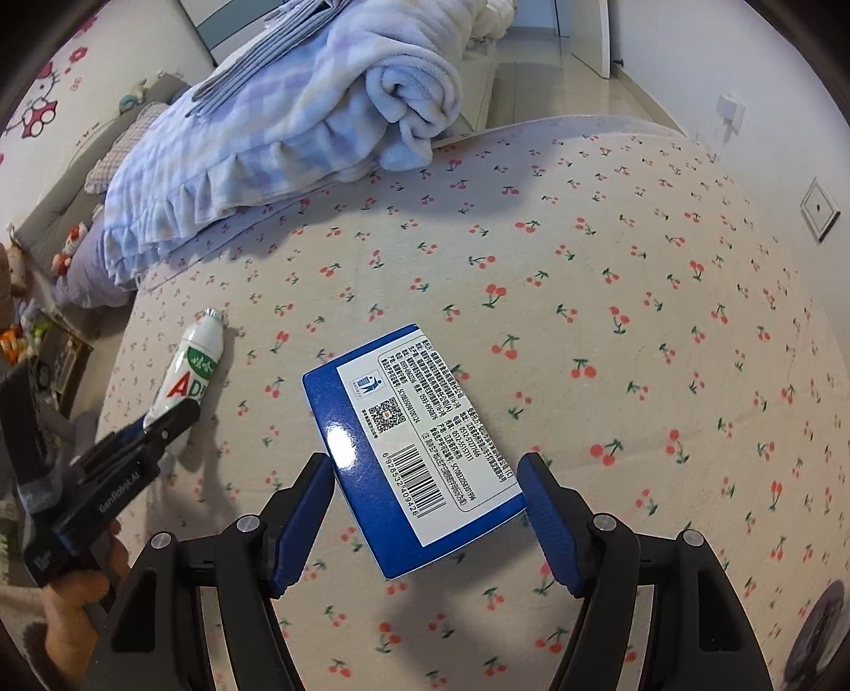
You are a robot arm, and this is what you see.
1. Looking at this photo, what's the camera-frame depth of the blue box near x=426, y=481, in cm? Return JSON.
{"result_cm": 10.8}
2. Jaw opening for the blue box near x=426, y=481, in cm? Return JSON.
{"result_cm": 5.6}
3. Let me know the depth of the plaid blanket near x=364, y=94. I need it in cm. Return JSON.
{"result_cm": 16.5}
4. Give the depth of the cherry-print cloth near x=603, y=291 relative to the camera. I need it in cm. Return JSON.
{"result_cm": 17.4}
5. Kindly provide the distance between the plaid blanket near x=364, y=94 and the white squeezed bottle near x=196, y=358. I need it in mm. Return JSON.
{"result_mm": 224}
